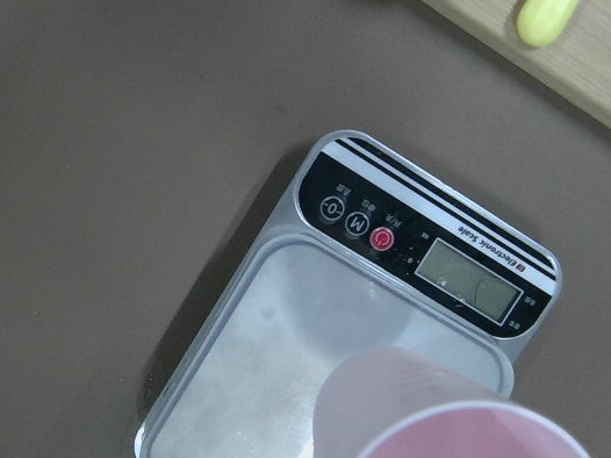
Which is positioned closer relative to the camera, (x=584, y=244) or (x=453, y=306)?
(x=453, y=306)

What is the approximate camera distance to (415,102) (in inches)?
10.90

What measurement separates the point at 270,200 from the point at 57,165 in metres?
0.108

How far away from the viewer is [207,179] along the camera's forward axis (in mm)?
273

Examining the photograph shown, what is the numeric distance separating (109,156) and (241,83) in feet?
0.247

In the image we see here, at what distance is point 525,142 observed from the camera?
286mm

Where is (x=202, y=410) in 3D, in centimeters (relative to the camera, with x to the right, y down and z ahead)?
(-4.9, 8.6, 25.5)

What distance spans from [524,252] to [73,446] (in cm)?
25.9

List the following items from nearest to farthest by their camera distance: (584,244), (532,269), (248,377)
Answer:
(248,377) < (532,269) < (584,244)

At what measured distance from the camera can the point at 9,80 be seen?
256 millimetres

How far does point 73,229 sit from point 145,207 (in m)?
0.038

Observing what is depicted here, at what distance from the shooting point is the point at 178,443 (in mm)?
257

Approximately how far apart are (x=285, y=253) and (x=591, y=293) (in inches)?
7.03

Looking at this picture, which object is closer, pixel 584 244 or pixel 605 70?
pixel 605 70

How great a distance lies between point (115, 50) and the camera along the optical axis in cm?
25.9

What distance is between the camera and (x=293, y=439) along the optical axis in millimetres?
262

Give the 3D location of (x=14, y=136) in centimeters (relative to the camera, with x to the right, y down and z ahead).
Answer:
(-14.4, -4.6, 26.1)

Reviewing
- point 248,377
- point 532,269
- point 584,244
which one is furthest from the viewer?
point 584,244

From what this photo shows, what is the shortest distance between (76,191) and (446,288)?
0.192 metres

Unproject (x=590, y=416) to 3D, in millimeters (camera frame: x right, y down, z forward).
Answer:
(163, 108, 318)

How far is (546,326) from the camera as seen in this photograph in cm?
30.5

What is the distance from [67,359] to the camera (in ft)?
0.926
